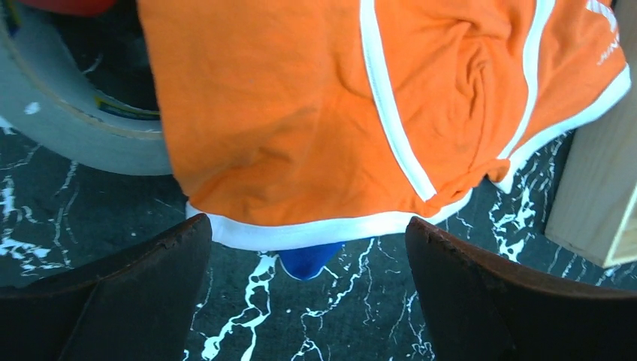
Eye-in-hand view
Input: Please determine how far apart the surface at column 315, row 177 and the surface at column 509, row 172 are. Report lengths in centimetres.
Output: 15.5 centimetres
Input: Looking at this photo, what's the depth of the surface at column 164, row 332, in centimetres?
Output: 10.2 centimetres
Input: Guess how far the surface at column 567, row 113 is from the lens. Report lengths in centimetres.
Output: 20.8 centimetres
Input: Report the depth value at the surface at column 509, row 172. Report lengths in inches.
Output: 9.1 inches
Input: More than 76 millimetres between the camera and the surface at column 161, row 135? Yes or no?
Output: Yes
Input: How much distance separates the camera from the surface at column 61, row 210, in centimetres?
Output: 16.3 centimetres
